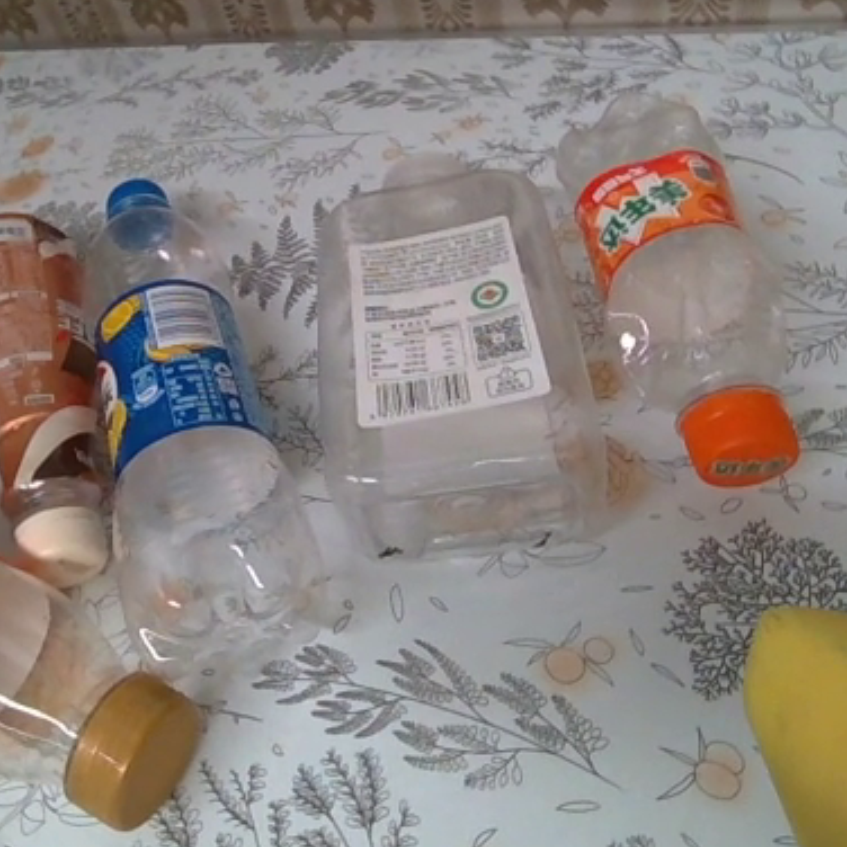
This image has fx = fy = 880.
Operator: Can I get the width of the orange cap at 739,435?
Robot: 2.9 centimeters
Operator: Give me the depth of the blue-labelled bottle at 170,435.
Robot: 28.5 centimeters
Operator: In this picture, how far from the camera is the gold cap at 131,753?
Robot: 23.9 centimeters
